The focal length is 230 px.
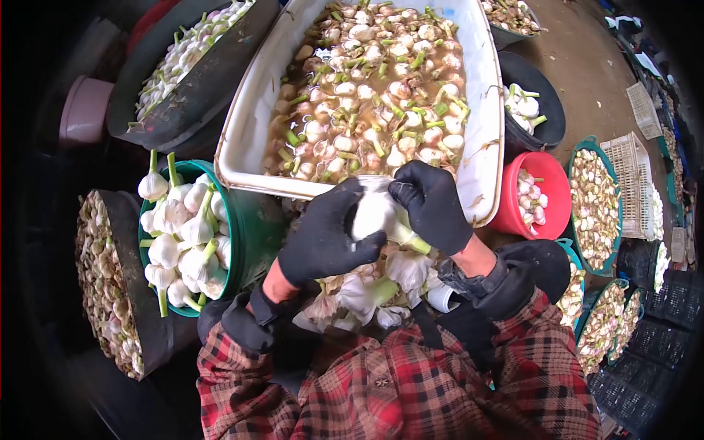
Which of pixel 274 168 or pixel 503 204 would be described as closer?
pixel 274 168

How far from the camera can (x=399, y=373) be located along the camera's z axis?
217 millimetres

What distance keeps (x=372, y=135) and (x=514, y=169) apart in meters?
0.363

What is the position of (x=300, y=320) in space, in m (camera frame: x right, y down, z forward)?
(-0.146, 0.204, 0.448)

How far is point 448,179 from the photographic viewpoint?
0.754ft

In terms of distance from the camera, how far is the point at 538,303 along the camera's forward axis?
9.09 inches

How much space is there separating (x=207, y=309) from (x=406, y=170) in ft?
1.128

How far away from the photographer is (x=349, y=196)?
224 mm

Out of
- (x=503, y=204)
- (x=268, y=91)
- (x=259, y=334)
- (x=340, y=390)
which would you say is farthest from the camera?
(x=503, y=204)

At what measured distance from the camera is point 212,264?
30.9cm

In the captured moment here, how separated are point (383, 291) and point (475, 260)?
22.6cm

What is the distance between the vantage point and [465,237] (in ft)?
0.759

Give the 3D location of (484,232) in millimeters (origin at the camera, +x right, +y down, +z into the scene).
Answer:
(376, 19, 660)

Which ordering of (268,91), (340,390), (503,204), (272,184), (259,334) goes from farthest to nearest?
(503,204) > (268,91) > (272,184) > (340,390) > (259,334)

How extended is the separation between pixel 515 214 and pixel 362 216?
0.443 m

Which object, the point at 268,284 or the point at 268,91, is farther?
the point at 268,91

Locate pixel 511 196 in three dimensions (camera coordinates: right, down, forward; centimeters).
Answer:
(35.5, -7.6, 47.1)

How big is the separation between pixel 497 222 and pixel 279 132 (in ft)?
2.020

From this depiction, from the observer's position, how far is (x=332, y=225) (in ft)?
0.702

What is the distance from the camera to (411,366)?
22.3 centimetres

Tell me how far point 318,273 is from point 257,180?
0.693ft

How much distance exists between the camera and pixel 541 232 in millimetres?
525
